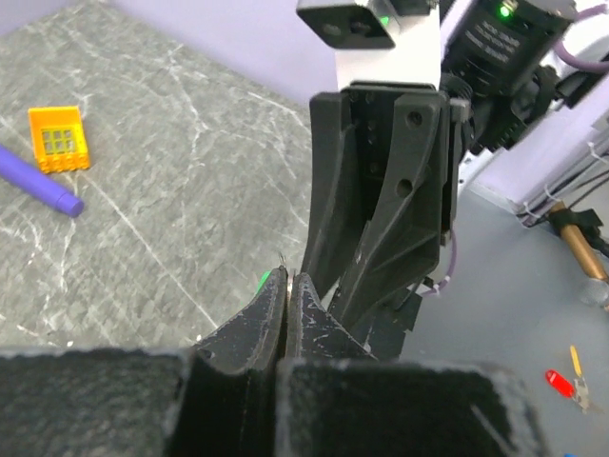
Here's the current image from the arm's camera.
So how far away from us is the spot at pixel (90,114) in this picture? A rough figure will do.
about 0.66 m
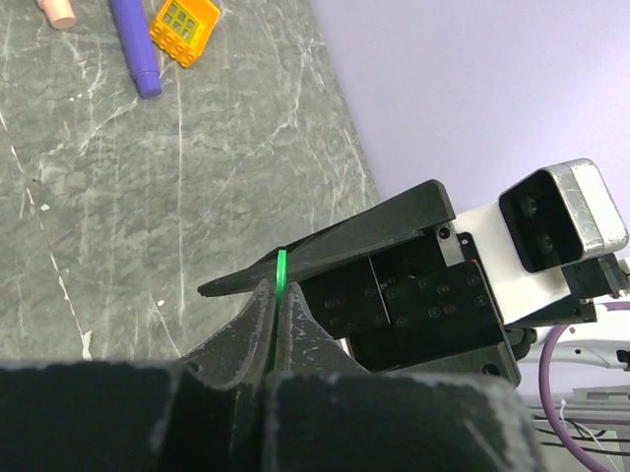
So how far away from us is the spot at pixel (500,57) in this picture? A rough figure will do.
about 0.69 m
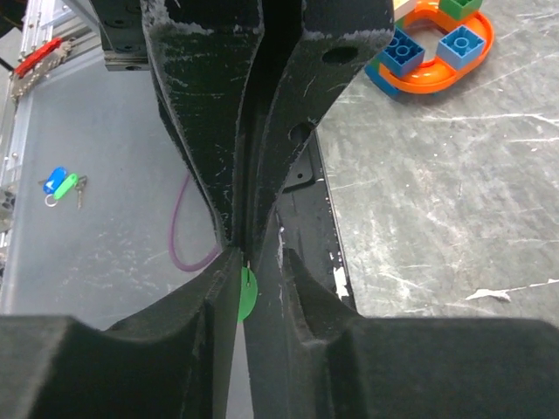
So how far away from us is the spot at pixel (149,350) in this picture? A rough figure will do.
about 0.04 m
